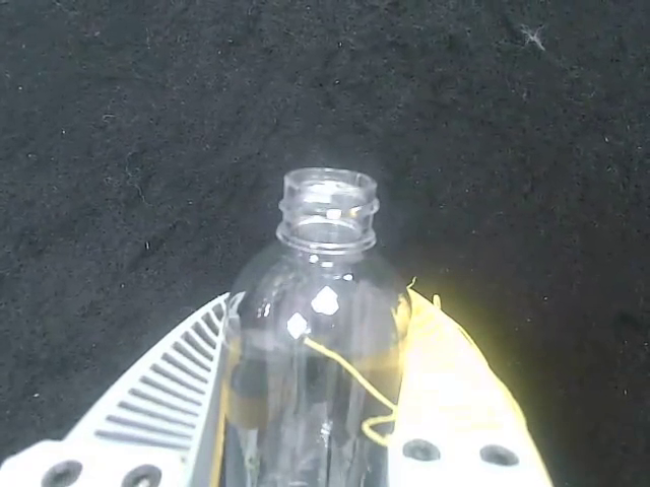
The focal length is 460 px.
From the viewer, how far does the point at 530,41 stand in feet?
0.74

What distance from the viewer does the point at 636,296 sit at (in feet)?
0.66

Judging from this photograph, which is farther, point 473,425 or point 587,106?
point 587,106

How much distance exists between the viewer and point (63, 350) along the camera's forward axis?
0.611ft

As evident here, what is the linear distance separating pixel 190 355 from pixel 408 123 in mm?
154

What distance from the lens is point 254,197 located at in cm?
20.2

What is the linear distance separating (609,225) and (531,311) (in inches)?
2.17

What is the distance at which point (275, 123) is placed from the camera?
0.21m

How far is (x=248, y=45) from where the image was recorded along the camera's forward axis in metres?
0.22

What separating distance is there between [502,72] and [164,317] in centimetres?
19.0

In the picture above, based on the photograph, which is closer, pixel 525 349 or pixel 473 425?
pixel 473 425

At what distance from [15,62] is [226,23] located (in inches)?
3.84

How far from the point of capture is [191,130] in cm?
20.7

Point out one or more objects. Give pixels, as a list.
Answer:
- clear bottle (325,264)

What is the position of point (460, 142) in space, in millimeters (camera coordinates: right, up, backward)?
(67, 43, -212)

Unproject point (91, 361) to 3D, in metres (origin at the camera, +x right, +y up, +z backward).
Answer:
(-0.088, -0.050, -0.186)

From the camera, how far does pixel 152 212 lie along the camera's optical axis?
0.652ft

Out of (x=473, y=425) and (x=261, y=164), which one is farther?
(x=261, y=164)
